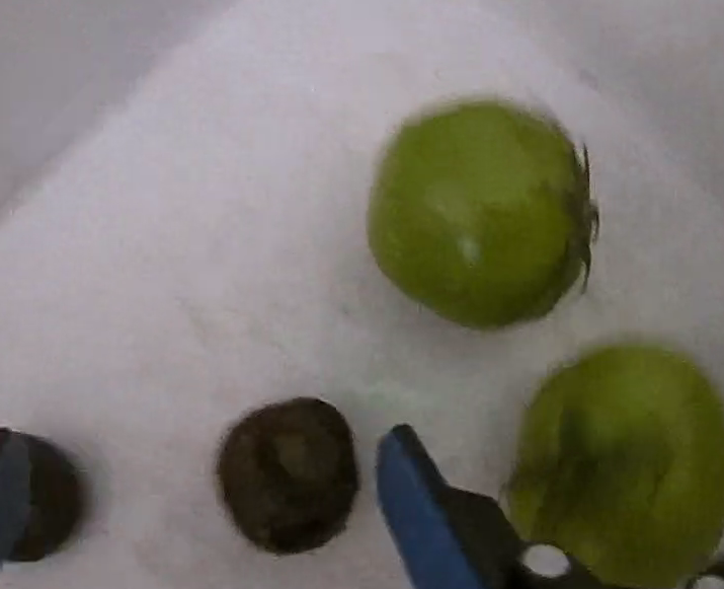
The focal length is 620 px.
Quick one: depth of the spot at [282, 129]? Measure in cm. 19.7
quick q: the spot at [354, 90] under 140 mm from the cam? No.
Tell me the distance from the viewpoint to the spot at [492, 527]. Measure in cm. 9.0
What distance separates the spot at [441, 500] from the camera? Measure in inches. 3.8
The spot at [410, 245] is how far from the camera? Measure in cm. 14.6
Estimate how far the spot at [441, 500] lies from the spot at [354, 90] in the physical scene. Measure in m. 0.145
